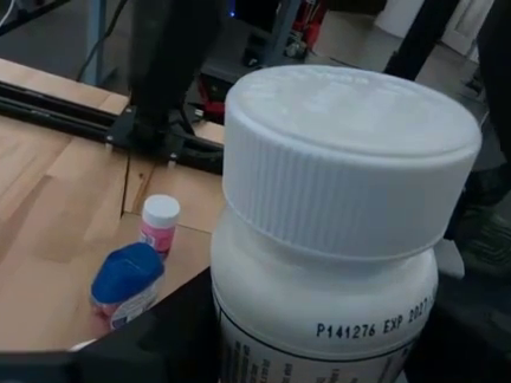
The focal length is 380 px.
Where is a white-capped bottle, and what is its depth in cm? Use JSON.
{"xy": [353, 145], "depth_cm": 5.5}
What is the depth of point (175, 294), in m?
0.08
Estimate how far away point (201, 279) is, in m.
0.09
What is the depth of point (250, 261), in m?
0.07
